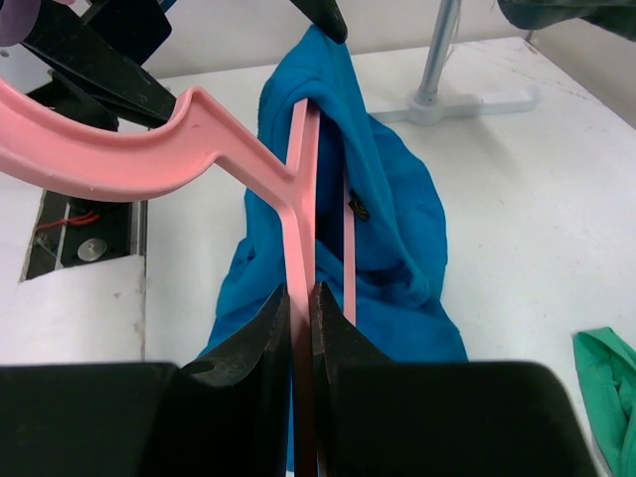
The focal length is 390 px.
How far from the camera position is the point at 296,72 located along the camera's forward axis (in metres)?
0.176

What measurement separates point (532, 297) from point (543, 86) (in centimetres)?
42.5

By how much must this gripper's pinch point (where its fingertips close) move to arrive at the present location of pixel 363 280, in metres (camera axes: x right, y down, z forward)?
(0.043, 0.015, 0.195)

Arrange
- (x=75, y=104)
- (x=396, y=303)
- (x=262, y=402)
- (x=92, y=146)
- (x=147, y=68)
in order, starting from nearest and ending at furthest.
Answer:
(x=262, y=402)
(x=92, y=146)
(x=396, y=303)
(x=75, y=104)
(x=147, y=68)

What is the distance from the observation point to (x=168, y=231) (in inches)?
17.80

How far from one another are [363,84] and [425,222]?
1.014 feet

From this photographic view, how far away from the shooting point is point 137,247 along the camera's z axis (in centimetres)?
43.8

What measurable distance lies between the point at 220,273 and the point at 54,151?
0.348 metres

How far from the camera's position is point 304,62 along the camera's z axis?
18.4 centimetres

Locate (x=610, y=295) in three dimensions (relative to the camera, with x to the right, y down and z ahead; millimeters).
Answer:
(299, 56, 399)

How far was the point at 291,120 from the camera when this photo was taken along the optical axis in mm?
172

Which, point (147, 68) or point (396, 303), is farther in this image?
point (147, 68)

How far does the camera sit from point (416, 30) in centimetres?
71.5

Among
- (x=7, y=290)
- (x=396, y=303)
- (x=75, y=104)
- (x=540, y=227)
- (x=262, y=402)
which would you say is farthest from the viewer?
(x=540, y=227)

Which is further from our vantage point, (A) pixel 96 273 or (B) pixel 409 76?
(B) pixel 409 76

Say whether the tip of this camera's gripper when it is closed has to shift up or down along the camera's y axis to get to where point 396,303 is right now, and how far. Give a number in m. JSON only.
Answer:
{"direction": "down", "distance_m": 0.035}

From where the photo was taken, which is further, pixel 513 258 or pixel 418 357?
pixel 513 258

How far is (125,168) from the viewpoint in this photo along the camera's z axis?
8.7 centimetres

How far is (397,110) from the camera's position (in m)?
0.568

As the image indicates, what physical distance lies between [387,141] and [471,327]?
0.274m

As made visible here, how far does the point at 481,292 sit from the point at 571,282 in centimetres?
9.9

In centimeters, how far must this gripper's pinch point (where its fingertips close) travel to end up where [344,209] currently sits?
8.2

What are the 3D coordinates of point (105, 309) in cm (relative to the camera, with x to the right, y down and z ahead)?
(-21.4, 6.8, 38.9)

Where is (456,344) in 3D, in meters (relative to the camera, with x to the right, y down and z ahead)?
(0.112, 0.084, 0.320)

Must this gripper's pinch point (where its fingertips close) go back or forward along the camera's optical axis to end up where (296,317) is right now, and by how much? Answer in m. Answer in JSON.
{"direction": "back", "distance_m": 0.034}

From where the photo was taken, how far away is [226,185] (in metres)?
0.499

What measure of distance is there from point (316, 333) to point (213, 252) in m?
0.359
